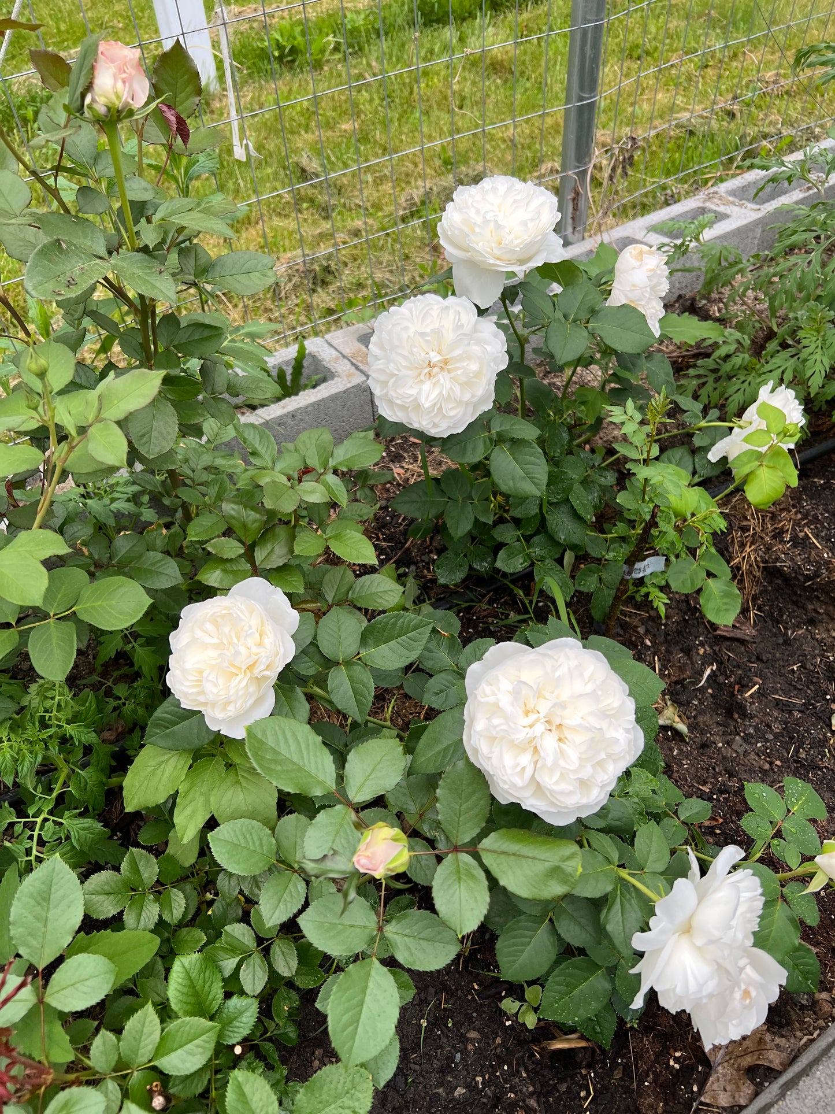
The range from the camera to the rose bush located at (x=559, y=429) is 127.9 cm.
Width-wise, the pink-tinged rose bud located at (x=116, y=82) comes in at 4.0 cm.
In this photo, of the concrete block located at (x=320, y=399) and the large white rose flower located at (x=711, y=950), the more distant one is the concrete block.
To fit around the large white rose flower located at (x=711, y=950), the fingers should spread 8.8 cm.
